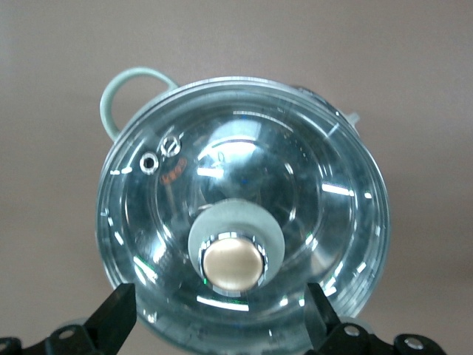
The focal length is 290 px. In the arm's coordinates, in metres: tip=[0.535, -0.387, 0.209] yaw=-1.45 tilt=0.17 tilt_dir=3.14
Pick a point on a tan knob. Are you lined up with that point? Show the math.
Tan knob: at (233, 264)
Spot straight below the gripper: (223, 273)
Offset right in the image: about 0.007 m
Offset up in the image: about 0.006 m
Image right, in the arm's axes = (cos(yaw), sin(yaw)) = (cos(-1.45), sin(-1.45)) = (0.121, -0.993)
Image up, in the arm's axes = (-sin(yaw), cos(yaw)) = (0.993, 0.121)
Move = offset right * image right + offset up * image up = 0.007 * (0.121, -0.993) + 0.006 * (0.993, 0.121) = (0.007, -0.006) m
New position = tip + move = (0.535, -0.387) + (0.007, -0.006) = (0.542, -0.393) m
Distance to move = sqrt(0.007^2 + (-0.006)^2) = 0.009 m
Lined up (within 0.02 m)? 0.009 < 0.02, so yes
